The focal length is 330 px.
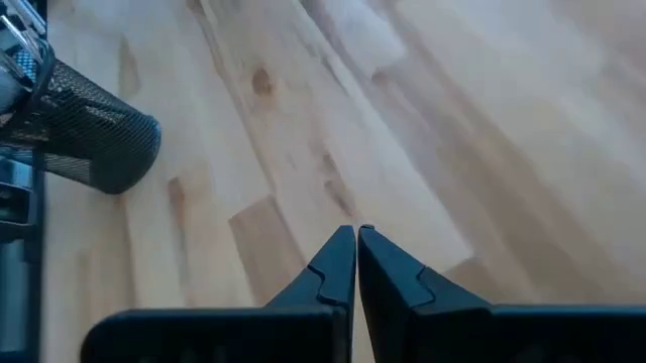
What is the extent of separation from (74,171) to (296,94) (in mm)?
187

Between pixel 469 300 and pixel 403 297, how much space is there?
0.01m

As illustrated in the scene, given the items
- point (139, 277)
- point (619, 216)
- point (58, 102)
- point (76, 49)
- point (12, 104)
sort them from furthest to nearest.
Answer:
point (76, 49), point (139, 277), point (58, 102), point (12, 104), point (619, 216)

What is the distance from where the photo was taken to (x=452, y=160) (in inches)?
7.81

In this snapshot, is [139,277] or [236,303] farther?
[139,277]

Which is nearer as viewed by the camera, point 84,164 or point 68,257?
point 84,164

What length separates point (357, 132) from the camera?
0.23m

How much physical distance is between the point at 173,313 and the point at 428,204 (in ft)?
0.58

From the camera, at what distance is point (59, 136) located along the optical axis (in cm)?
22.5

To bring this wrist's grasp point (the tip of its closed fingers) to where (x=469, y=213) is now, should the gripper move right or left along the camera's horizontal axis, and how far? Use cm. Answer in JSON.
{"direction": "right", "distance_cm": 6.8}

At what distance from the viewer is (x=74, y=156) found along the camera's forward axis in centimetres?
24.4

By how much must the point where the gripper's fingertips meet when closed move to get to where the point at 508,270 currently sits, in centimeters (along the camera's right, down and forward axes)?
(8.1, 2.7, 5.8)

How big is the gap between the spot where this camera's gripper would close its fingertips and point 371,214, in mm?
95

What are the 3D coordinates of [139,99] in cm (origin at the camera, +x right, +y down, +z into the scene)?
(-19.3, -8.5, 33.1)

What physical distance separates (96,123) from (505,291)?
292mm

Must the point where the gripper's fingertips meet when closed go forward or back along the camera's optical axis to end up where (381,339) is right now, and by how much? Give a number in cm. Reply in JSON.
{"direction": "back", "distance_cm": 3.1}

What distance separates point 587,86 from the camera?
0.613ft

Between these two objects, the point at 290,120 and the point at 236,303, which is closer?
the point at 236,303

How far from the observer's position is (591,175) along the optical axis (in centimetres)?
17.0

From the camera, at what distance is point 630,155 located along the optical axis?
0.17 metres

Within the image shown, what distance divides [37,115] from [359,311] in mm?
234

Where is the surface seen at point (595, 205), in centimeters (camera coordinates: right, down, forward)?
(13.5, 1.1, 16.5)

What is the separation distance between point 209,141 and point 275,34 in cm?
11.4

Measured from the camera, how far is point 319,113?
0.806ft

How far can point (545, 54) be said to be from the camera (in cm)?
20.2

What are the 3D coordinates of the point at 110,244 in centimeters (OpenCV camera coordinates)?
(-18.2, 5.1, 27.0)

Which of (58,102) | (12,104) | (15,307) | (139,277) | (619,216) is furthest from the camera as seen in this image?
(15,307)
